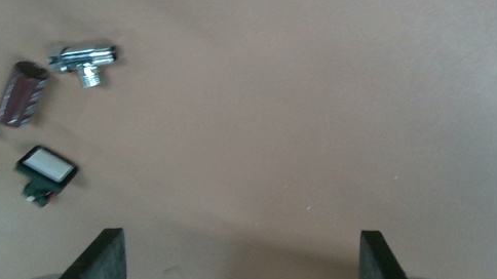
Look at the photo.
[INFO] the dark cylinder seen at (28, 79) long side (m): 0.066
